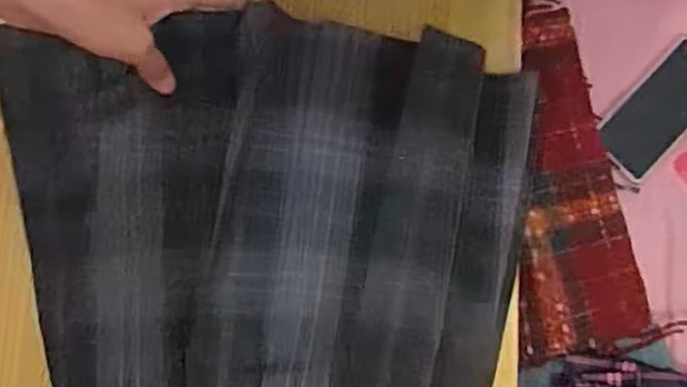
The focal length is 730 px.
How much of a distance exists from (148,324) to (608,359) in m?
0.472

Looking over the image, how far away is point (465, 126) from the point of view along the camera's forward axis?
0.459m

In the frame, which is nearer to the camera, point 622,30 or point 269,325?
point 269,325

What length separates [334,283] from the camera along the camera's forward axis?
0.446 m

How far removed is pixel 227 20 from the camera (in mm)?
450

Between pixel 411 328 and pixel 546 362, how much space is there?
32.8cm

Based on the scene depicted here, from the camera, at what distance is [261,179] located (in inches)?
18.03

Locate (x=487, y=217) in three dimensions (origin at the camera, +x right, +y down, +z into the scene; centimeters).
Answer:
(8.9, 1.5, 45.1)

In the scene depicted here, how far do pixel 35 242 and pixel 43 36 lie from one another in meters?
0.126

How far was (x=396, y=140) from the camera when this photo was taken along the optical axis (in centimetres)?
46.0

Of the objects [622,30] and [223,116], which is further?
[622,30]

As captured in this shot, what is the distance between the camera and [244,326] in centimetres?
43.8

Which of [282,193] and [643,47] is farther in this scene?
[643,47]

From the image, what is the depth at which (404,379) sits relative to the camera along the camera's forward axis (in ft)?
1.398

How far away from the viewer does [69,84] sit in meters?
0.443

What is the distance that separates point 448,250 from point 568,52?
14.19 inches

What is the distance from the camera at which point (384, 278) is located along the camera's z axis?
44.5cm

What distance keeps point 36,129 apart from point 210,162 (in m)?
0.107

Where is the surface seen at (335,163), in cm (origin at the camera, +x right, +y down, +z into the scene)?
(-0.5, -1.9, 46.0)

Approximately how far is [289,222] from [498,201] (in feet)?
0.430

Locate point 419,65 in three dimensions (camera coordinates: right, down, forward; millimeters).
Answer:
(48, -82, 466)
